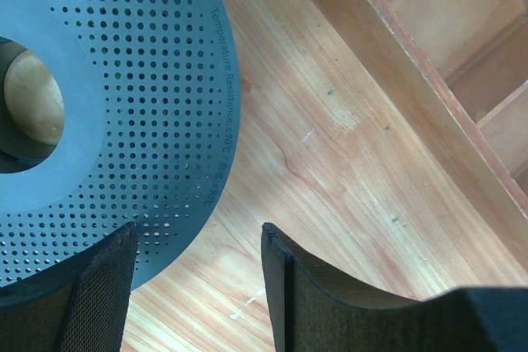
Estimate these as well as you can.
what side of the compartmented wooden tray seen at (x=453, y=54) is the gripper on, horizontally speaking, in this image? left
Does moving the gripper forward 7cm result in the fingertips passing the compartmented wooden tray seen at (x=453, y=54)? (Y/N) N
